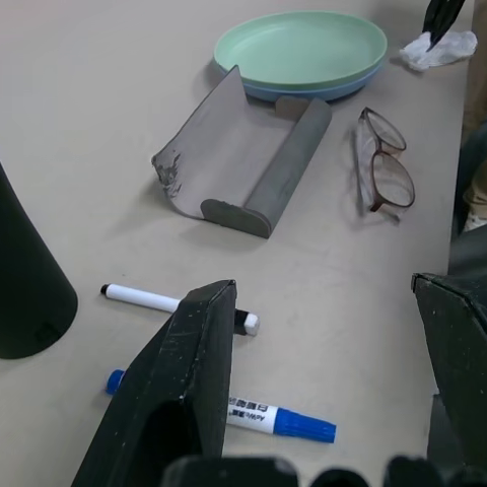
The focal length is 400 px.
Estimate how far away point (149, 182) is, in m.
0.308
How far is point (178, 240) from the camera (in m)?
0.272
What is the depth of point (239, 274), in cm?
25.4
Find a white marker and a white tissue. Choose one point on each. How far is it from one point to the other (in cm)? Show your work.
White marker: pixel (246, 322), depth ≈ 22.2 cm
White tissue: pixel (458, 46), depth ≈ 41.2 cm
Gap across the image ≈ 32.2 cm
Depth gap = 41.2 - 22.2 = 19.0 cm
Distance = sqrt(gap across the image^2 + depth gap^2) = sqrt(32.2^2 + 19.0^2) = 37.4 cm
